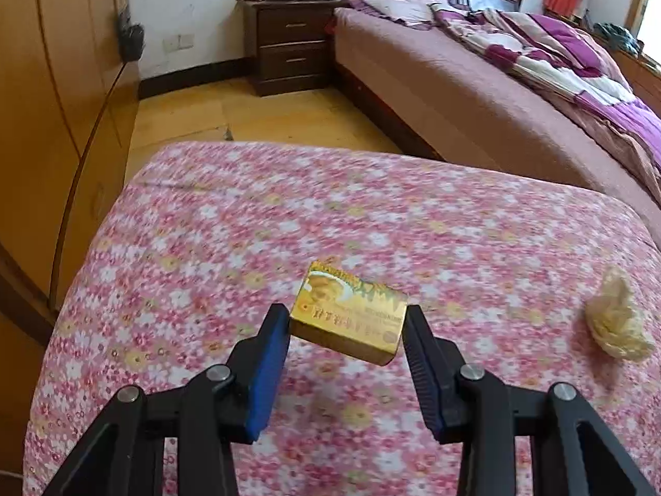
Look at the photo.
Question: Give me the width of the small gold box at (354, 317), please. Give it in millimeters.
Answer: Roughly 28 mm.

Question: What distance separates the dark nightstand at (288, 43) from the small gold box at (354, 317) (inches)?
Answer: Roughly 63.7 in.

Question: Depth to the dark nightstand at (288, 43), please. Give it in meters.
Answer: Roughly 1.374 m.

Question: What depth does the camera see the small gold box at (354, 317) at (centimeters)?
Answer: Roughly 10.9 cm.

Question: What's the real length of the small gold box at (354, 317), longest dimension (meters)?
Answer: Roughly 0.039 m.

